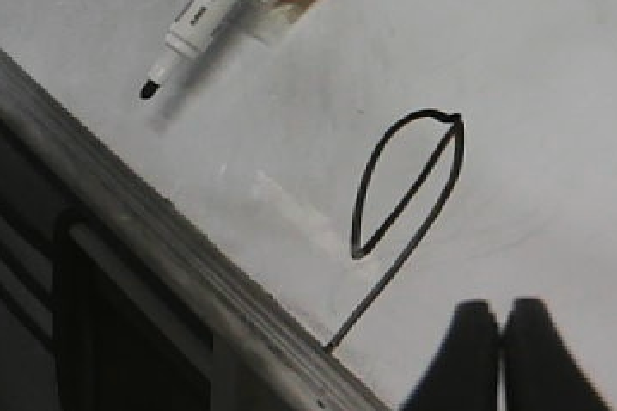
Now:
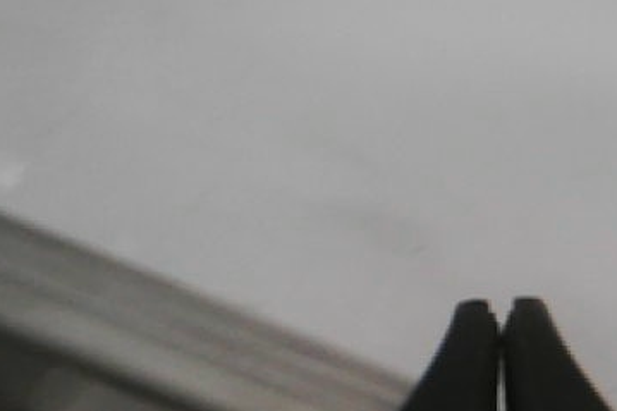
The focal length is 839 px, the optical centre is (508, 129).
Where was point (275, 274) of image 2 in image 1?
out of view
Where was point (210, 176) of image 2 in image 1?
out of view
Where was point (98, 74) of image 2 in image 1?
hidden
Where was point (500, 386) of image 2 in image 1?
on the gripper
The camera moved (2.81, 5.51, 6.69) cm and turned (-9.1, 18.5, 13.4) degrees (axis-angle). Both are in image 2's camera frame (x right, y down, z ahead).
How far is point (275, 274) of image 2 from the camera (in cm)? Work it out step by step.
In image 1: out of view, so can't triangulate
Estimated depth ≈ 17.4 cm
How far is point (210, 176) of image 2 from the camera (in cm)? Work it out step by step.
In image 1: out of view, so can't triangulate
Estimated depth ≈ 17.9 cm
